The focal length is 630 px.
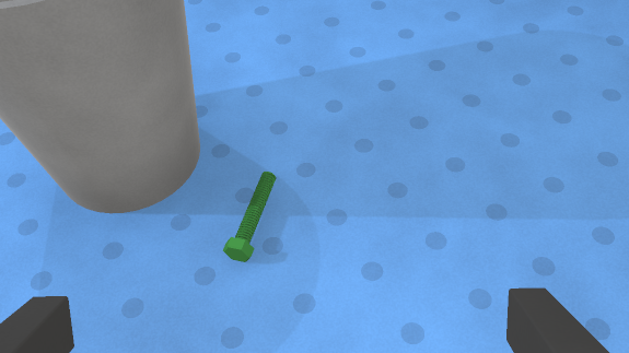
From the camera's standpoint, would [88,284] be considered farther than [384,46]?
No

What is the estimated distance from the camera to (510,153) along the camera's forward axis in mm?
249

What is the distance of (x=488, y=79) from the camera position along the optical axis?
0.909 ft

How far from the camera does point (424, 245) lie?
224mm

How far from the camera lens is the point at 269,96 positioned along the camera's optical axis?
0.278m

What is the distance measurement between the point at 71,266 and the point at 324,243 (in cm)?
9.2

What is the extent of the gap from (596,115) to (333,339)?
0.147m

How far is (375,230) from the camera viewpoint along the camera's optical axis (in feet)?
0.754

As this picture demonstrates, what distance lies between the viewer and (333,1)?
1.049ft

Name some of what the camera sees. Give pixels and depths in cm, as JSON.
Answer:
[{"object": "cup", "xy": [90, 82], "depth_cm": 18.2}, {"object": "bolt", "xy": [249, 221], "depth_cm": 22.7}]

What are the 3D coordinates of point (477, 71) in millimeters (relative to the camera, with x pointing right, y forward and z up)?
(73, 280, 47)

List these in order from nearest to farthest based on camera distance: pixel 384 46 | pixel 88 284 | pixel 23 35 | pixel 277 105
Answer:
pixel 23 35 < pixel 88 284 < pixel 277 105 < pixel 384 46

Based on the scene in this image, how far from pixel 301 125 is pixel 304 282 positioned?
2.98 inches

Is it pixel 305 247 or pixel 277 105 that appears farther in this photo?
pixel 277 105

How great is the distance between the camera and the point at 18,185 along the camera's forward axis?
0.254 m

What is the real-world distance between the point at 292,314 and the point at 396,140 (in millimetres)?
87

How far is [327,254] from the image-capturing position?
225mm

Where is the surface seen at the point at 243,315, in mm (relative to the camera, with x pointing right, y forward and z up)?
(-24, 211, -47)
